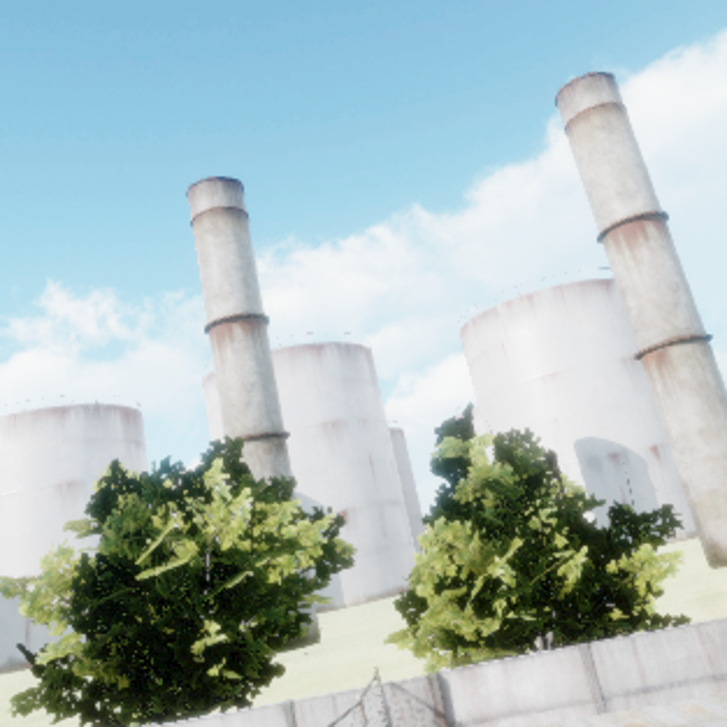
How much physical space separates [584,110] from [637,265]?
589 inches

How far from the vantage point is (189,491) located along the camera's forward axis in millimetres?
18553

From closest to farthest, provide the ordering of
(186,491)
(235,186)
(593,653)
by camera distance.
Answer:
1. (593,653)
2. (186,491)
3. (235,186)

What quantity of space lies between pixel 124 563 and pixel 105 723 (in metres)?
4.06

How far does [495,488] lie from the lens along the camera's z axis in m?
17.2

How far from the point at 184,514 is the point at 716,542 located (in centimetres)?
5038

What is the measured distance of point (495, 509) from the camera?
60.1 feet

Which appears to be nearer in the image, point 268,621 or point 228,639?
point 228,639

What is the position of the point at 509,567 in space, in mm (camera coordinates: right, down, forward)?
(3041, 4240, 16141)

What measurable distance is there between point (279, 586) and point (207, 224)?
53350 mm

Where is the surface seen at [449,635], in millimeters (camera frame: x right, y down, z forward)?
(1830, 5874, 16771)

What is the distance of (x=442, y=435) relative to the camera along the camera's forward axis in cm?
1858

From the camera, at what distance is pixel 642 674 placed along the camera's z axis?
14.5 metres

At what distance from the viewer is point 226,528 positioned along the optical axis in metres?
19.7

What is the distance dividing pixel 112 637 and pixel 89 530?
4.31m

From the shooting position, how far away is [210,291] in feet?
219

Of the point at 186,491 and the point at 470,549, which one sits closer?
the point at 470,549

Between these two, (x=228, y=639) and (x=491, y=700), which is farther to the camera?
(x=228, y=639)

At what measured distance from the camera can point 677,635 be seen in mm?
14559

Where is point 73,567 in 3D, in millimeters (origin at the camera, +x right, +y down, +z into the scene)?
(-7443, 5121, 18942)

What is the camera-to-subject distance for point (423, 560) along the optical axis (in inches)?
654

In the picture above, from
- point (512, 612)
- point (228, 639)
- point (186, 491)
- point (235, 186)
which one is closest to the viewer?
point (512, 612)

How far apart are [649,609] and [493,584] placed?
331 centimetres
